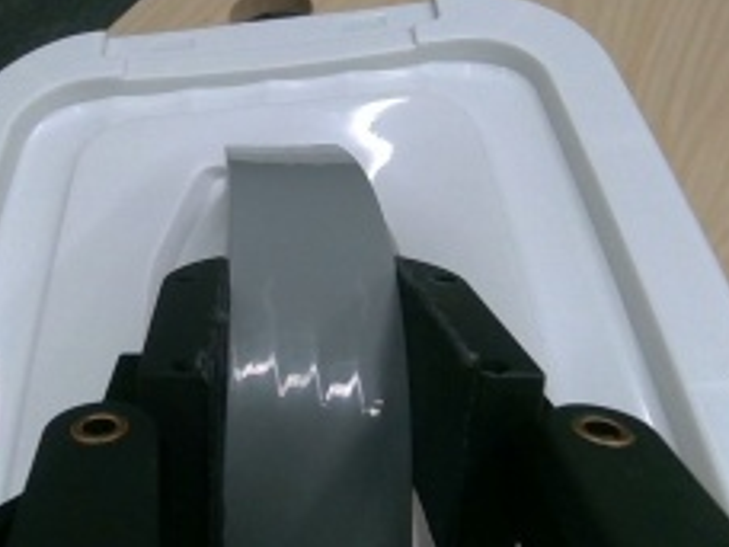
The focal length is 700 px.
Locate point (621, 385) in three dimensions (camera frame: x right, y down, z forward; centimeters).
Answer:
(4.6, 2.0, 13.6)

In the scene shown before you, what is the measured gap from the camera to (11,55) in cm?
146.5

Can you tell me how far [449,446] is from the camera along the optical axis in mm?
82

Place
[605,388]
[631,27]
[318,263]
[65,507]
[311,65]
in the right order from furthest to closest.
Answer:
[631,27], [311,65], [605,388], [318,263], [65,507]

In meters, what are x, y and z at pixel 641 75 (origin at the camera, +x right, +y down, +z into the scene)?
(0.134, -0.098, 0.369)

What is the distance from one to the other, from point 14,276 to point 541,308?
12.9cm

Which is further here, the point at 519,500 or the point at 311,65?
the point at 311,65

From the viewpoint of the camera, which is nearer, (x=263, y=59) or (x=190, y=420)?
(x=190, y=420)

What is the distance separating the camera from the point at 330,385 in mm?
90

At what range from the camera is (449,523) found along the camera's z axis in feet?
0.270

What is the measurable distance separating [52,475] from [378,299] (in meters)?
0.052

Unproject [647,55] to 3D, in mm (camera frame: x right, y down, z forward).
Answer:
(140, -110, 377)

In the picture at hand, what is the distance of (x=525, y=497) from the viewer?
2.98 inches

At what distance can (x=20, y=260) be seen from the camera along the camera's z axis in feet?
0.566

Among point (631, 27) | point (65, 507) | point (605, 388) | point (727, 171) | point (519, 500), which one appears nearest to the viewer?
point (65, 507)

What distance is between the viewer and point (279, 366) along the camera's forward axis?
0.089 metres

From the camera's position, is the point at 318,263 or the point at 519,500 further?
the point at 318,263

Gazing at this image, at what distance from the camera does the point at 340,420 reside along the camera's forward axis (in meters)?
0.089

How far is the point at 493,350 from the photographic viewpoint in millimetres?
81

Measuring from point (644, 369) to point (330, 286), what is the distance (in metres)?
0.068

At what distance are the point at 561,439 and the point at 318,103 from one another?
0.461 feet

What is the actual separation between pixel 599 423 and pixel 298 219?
0.055 meters
